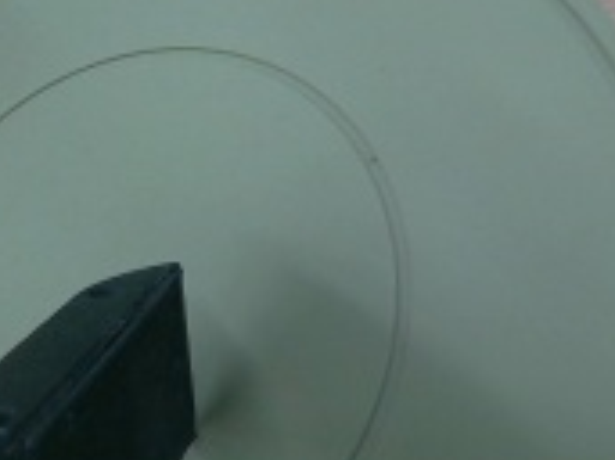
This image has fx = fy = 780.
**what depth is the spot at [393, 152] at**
Approximately 11 cm

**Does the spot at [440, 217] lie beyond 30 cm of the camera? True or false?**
False

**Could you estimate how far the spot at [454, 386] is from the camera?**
Approximately 10 cm

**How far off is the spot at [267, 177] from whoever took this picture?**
Approximately 12 cm

